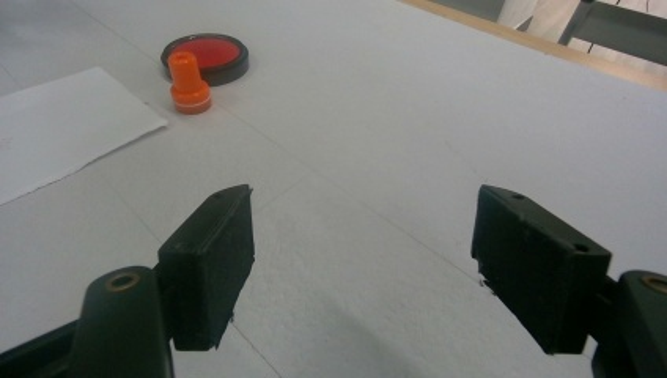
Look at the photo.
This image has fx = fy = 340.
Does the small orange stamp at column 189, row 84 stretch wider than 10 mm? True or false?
true
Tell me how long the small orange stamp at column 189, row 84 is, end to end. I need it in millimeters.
41
